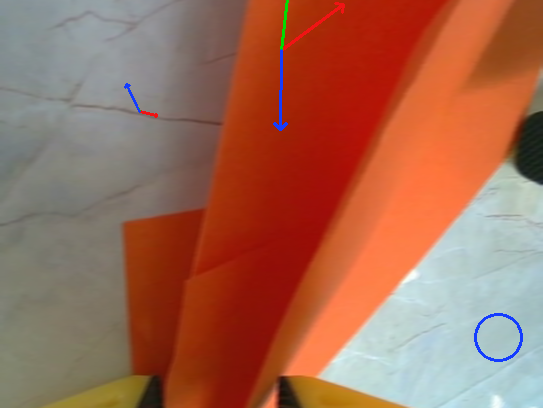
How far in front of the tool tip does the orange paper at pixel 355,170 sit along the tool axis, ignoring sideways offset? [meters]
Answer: approximately 0.020 meters
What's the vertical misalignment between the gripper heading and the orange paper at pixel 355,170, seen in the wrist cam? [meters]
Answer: 0.040 meters up
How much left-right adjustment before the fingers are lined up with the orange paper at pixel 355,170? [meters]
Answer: 0.027 meters right
